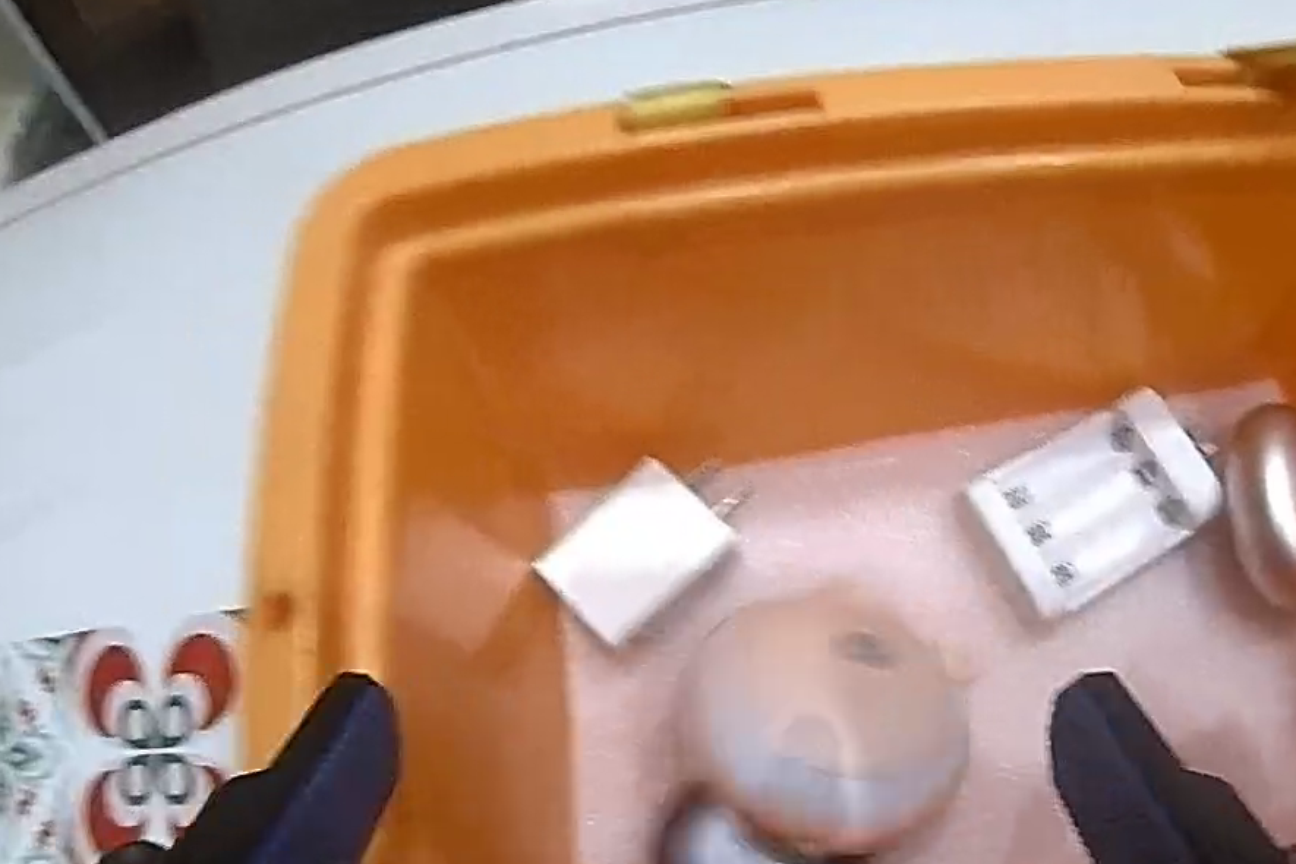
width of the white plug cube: 5 centimetres.
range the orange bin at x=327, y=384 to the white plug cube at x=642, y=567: 12 centimetres.
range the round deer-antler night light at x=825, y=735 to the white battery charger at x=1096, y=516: 12 centimetres.
